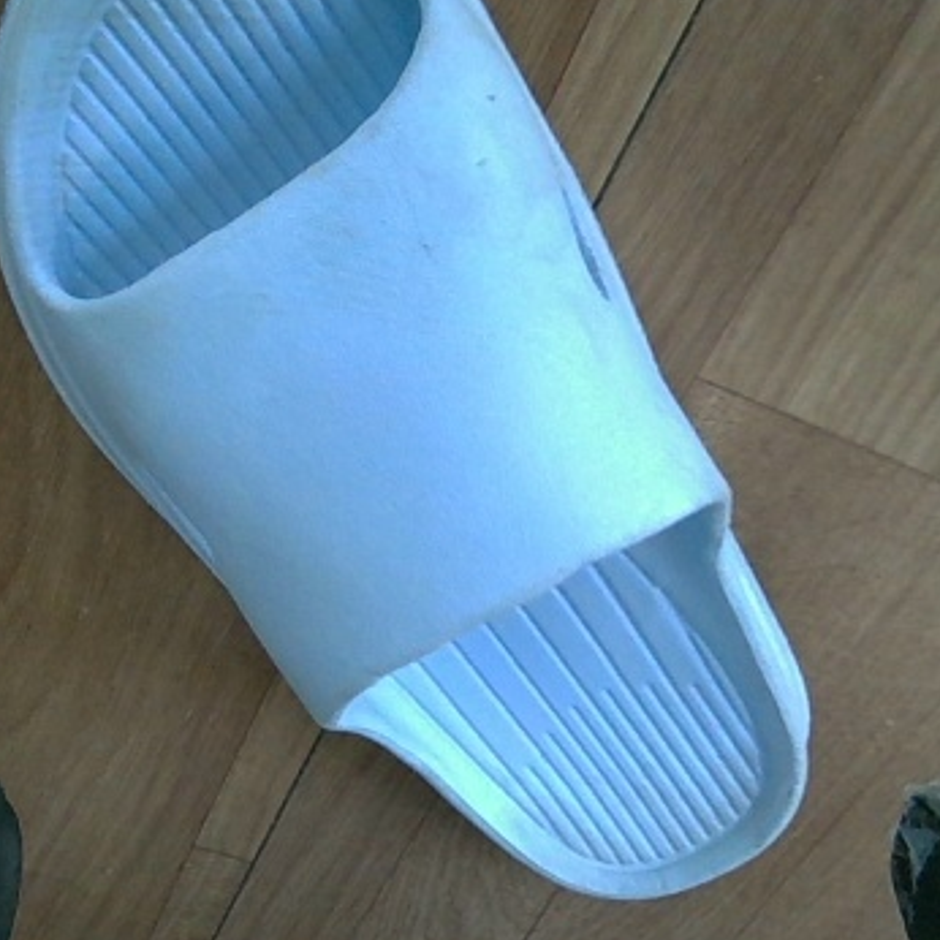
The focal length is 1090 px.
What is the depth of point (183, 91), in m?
0.178
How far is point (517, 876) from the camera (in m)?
0.297
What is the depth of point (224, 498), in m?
0.182
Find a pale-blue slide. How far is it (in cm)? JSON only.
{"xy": [381, 389], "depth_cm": 16.5}
